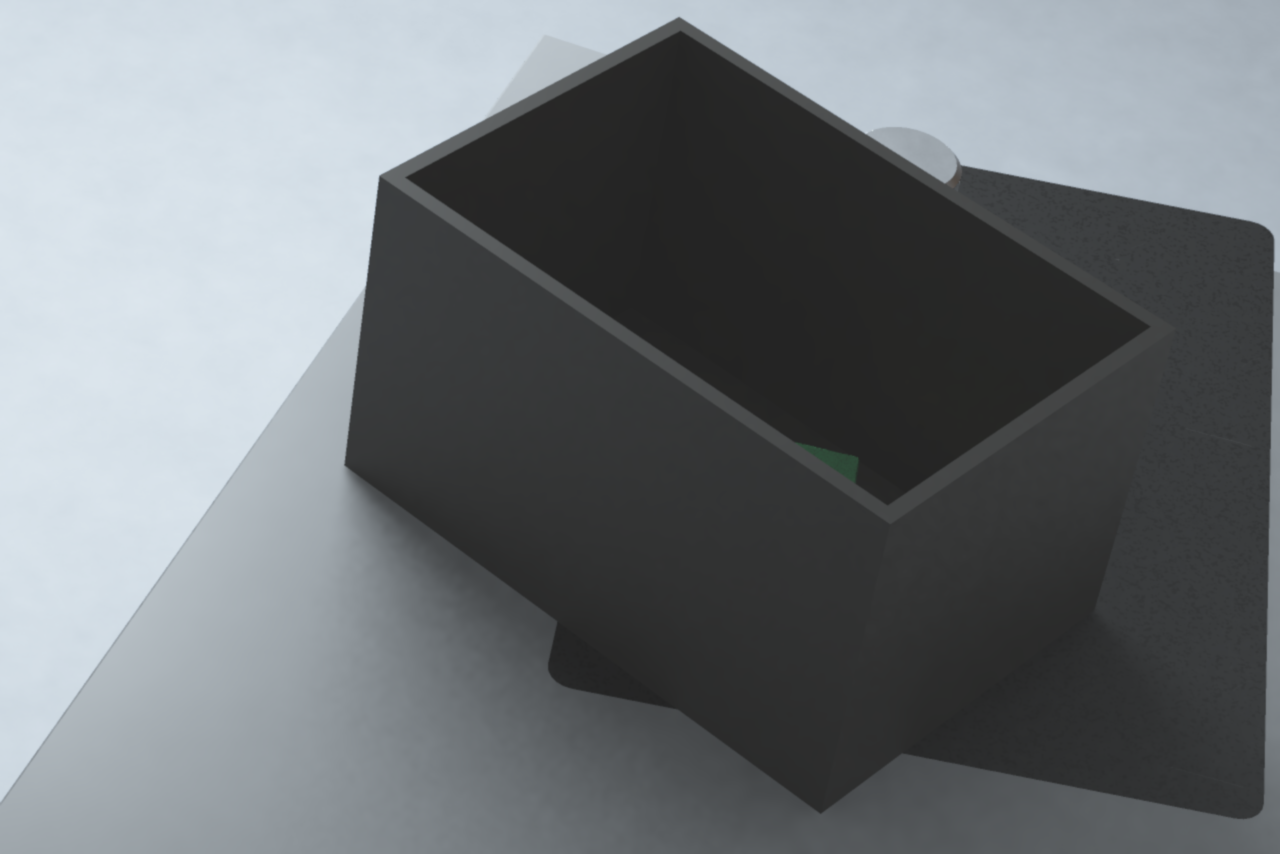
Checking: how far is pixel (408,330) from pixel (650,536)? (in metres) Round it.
The distance is about 0.2 m.
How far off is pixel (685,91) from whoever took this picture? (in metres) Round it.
That's 2.4 m.
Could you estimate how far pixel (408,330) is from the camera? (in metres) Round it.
Looks like 2.3 m.
